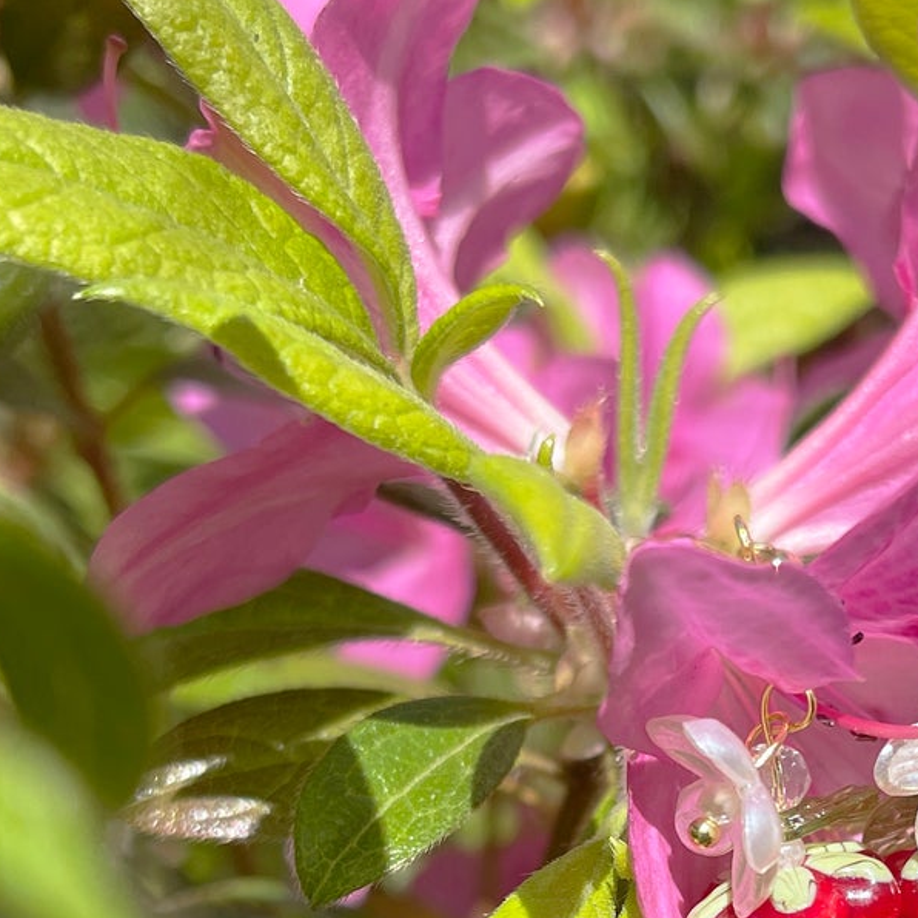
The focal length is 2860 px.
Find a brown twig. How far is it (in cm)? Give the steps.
Position in the image: (82, 410)
Opposite edges: (43, 305), (117, 513)
Apparent size = sqrt((117 - 43)^2 + (513 - 305)^2) = 221 px
Physical size: about 2.0 cm
Depth = focal length * physical size / apparent size = 2860 * 2.0 / 221 = 25.9 cm
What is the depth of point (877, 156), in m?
0.226
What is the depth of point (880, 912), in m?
0.187
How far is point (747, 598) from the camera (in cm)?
17.2
